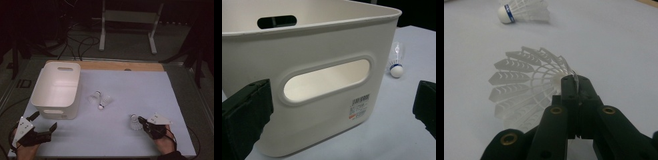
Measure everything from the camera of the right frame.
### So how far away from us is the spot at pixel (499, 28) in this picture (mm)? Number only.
241

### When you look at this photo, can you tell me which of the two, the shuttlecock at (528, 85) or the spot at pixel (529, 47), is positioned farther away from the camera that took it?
spot at pixel (529, 47)

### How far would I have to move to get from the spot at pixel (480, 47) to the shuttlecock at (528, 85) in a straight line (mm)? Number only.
102

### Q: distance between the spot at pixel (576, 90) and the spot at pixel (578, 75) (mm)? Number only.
36

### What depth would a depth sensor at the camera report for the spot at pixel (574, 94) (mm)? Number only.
84

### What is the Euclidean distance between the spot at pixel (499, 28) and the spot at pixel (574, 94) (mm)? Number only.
207

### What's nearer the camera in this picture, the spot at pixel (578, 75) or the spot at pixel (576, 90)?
spot at pixel (576, 90)

